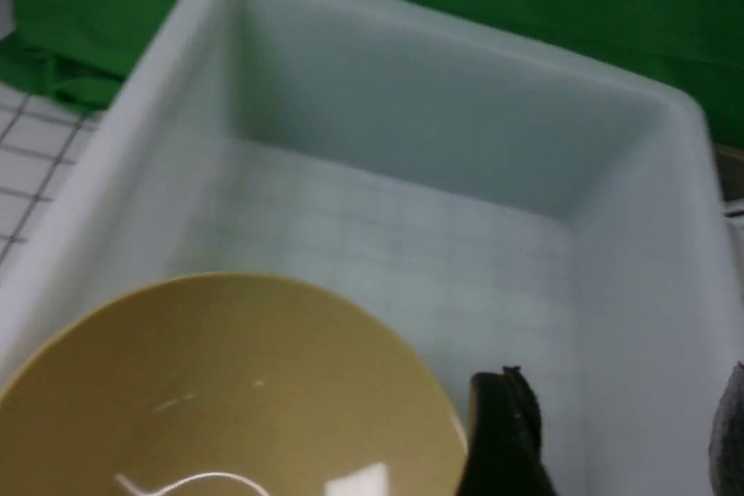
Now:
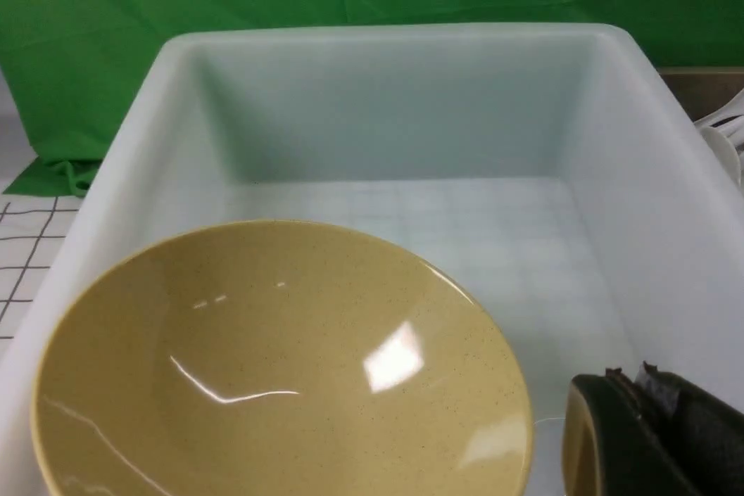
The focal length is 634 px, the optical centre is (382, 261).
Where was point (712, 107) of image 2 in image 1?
[739, 194]
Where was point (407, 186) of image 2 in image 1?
[413, 189]
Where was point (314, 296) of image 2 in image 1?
[301, 358]
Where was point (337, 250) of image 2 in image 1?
[339, 316]
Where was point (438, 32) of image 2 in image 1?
[497, 48]
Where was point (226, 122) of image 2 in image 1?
[238, 72]
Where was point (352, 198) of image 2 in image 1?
[353, 189]
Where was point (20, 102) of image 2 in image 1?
out of view
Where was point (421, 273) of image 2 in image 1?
[422, 365]
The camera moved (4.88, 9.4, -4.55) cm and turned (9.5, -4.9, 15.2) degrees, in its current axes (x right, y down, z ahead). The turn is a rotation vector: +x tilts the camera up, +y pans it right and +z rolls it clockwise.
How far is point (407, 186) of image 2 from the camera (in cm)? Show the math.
In image 1: (413, 189)
Lens distortion: small
Corrected for the turn = (413, 189) rotated by (-9.5, 4.9, -15.2) degrees = (461, 280)
Parallax in y = 280 − 186 = 94 px
Pixels from centre = 280 − 261 = 19 px
Depth = (focal length × move down − pixels from centre × move ahead) ÷ parallax = (634 × 9.4 − 19 × (-4.55)) ÷ 94 = (5959.6 − (-86.45)) ÷ 94 = 6046.05 ÷ 94 = 64.3 cm
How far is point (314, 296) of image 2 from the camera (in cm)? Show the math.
In image 1: (301, 358)
Lens distortion: small
Corrected for the turn = (301, 358) rotated by (-9.5, 4.9, -15.2) degrees = (396, 479)
Parallax in y = 479 − 296 = 183 px
Pixels from centre = 479 − 261 = 218 px
Depth = (focal length × move down − pixels from centre × move ahead) ÷ parallax = (634 × 9.4 − 218 × (-4.55)) ÷ 183 = (5959.6 − (-991.9)) ÷ 183 = 6951.5 ÷ 183 = 38.0 cm
